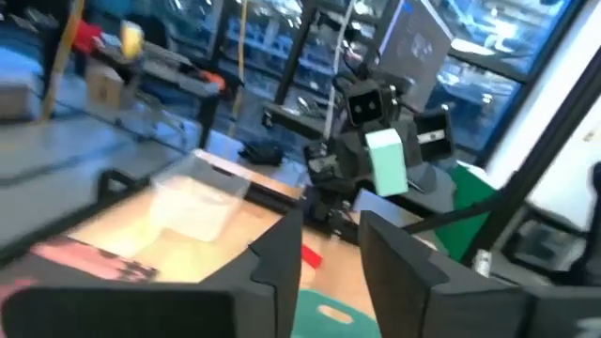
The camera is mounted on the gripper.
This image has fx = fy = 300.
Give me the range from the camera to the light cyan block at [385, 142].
13.0 inches

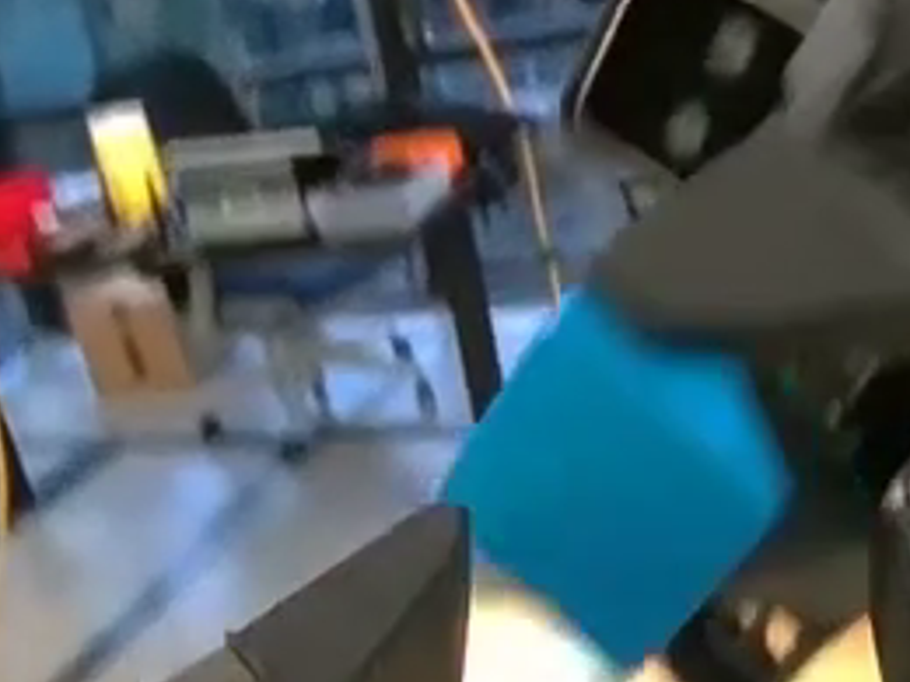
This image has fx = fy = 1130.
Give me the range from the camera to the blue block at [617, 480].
4.5 inches

